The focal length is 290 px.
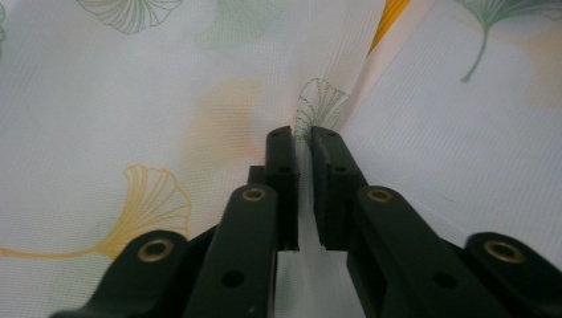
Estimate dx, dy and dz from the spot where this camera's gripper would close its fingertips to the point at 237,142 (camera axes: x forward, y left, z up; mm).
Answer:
(6, 22, 2)

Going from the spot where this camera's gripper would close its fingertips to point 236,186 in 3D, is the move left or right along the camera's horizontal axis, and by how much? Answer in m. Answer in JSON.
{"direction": "left", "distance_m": 0.021}

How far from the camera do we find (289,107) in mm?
113

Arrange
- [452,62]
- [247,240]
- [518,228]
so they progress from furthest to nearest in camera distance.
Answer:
[452,62], [518,228], [247,240]

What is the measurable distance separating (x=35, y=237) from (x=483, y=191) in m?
0.160

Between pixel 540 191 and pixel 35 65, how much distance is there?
0.704 feet

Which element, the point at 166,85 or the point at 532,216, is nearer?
the point at 532,216

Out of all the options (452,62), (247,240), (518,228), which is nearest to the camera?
(247,240)

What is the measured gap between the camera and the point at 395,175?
0.346 feet

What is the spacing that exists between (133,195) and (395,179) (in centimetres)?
9.8

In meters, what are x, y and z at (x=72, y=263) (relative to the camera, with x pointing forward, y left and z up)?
(0.100, 0.073, -0.036)

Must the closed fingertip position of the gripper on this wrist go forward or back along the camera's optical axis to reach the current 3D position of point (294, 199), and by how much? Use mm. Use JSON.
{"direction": "back", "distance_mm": 26}

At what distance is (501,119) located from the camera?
11.0cm

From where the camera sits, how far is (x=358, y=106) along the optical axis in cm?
11.6

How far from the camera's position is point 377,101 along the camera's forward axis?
0.116 meters

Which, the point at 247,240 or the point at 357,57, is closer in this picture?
the point at 247,240

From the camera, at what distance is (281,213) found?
82 millimetres

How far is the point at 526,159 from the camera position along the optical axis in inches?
4.10

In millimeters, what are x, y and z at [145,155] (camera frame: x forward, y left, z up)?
(115, 55, 1)

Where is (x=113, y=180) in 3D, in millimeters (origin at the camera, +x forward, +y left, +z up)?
(111, 65, -8)

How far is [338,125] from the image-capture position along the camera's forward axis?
0.347 feet

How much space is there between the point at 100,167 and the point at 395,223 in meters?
0.110

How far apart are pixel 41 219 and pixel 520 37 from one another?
20.3 centimetres

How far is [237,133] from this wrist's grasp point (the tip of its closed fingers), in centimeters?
2.4

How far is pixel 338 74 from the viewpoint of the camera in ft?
0.390

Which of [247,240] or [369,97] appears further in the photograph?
[369,97]

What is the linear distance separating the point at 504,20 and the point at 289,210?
12.7 cm
